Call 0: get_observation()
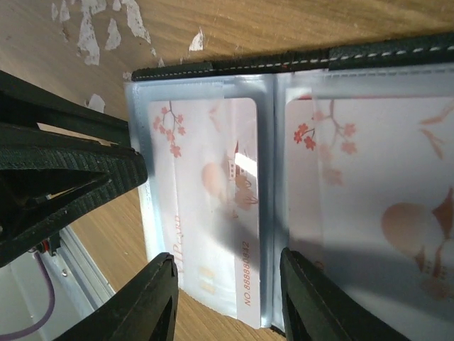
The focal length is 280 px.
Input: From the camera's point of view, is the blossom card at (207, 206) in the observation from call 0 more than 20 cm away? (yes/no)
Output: No.
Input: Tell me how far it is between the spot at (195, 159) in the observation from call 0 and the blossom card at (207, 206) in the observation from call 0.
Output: 1.9 cm.
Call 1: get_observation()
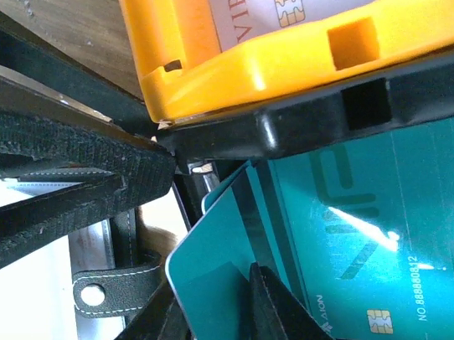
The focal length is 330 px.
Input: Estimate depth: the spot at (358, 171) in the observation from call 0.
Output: 7.3 cm.
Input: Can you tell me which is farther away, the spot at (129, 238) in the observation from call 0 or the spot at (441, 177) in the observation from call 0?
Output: The spot at (129, 238) in the observation from call 0.
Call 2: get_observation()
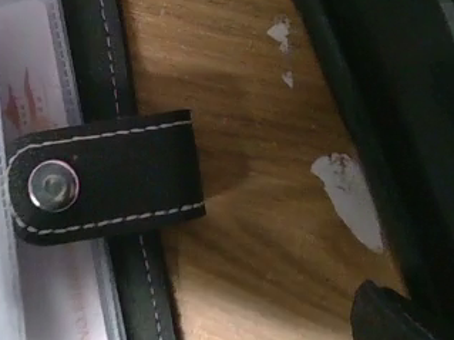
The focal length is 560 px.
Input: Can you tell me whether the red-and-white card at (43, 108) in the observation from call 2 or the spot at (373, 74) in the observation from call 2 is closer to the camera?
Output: The spot at (373, 74) in the observation from call 2.
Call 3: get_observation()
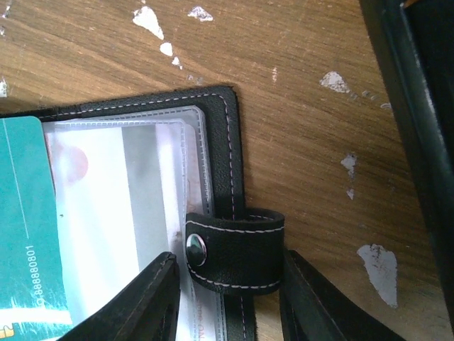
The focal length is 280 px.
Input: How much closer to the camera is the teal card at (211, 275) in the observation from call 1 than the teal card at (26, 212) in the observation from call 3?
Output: 2.0 cm.
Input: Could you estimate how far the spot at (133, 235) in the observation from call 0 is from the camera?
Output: 18.7 cm.
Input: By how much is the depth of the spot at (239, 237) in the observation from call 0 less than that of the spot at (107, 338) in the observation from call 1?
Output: 6.1 cm.
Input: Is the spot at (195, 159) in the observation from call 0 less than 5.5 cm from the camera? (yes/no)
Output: No.
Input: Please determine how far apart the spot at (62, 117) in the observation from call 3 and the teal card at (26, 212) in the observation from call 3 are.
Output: 3.9 cm.
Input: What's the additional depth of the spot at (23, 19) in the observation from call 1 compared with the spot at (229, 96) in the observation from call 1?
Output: 8.0 cm.
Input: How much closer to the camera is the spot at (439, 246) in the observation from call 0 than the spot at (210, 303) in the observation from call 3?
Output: 3.2 cm.
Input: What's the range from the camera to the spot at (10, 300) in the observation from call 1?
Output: 16.6 cm.
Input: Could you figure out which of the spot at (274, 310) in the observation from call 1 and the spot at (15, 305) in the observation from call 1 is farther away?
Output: The spot at (15, 305) in the observation from call 1.
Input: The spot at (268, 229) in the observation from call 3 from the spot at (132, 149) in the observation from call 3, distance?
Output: 5.3 cm.
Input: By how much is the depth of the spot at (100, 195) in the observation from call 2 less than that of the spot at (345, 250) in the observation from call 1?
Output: 2.0 cm.
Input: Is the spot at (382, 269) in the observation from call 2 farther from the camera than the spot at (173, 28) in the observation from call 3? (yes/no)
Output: Yes.
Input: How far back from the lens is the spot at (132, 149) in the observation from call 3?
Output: 9.5 cm.
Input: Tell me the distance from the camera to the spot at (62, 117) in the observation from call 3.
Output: 10.4 cm.
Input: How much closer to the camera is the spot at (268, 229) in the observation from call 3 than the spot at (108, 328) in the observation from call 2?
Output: 4.6 cm.
